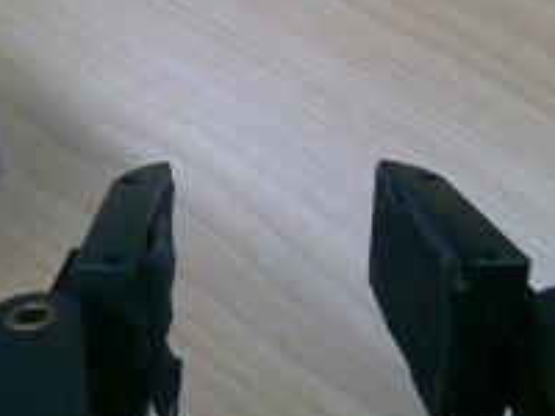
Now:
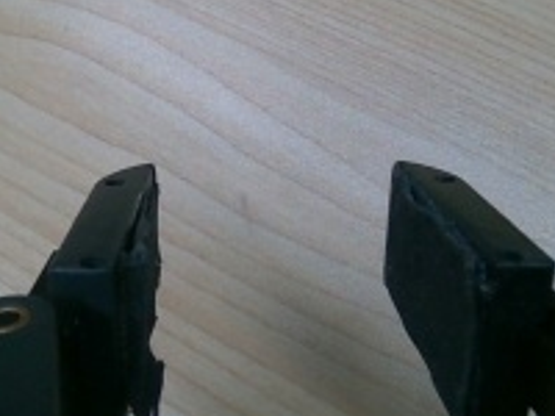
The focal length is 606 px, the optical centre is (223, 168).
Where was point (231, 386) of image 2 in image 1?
out of view
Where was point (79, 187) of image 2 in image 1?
hidden
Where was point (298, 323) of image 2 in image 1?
out of view
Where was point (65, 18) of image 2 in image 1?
[136, 147]
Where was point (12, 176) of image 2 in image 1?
hidden
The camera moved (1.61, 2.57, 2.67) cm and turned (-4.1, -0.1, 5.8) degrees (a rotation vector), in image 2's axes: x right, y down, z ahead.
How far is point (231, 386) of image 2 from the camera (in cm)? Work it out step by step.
Match in image 1: out of view, so can't triangulate
Depth by eye ~ 13.1 cm
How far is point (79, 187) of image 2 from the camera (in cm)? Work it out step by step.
Match in image 1: hidden, so can't triangulate
Depth by eye ~ 15.5 cm
